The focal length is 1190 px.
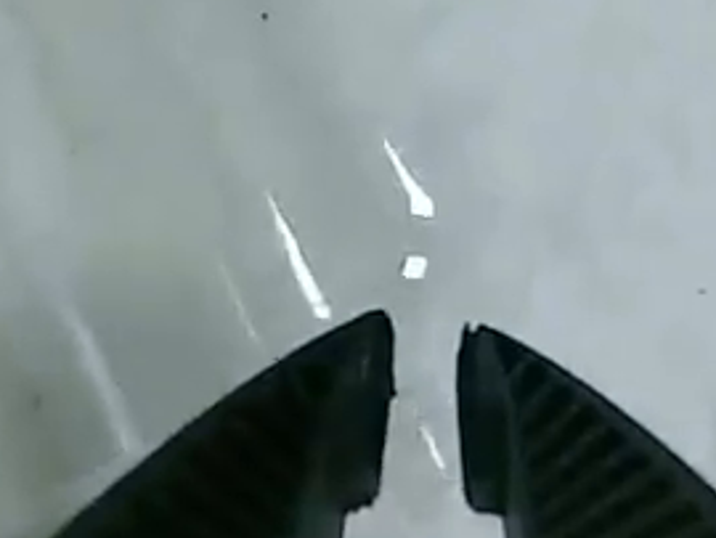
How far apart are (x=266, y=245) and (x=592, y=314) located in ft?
0.173

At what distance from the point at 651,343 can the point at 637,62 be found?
0.052 metres

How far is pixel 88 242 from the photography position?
186mm

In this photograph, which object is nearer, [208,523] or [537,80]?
[208,523]

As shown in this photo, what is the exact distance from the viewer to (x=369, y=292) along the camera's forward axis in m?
0.187

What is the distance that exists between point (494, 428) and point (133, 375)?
2.81 inches

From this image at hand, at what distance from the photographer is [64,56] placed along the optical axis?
0.197 metres

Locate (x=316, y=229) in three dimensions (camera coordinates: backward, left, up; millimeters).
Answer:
(-190, 6, 6)

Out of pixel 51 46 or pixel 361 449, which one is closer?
pixel 361 449

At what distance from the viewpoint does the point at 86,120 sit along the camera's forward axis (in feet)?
0.635

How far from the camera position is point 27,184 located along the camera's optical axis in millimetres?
189

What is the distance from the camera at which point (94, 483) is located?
0.573 ft

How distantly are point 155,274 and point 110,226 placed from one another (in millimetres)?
10

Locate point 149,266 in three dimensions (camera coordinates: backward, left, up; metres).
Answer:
(-0.186, 0.031, 0.000)

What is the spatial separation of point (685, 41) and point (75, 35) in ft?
0.342

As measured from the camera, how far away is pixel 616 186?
0.647 feet

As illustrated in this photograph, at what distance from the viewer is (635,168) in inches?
7.82

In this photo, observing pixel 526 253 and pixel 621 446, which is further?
pixel 526 253

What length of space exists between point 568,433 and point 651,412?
0.226ft

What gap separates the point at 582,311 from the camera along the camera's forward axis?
0.619 feet

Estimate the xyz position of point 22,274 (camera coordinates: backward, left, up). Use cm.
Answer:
(-18.4, 4.9, -0.1)
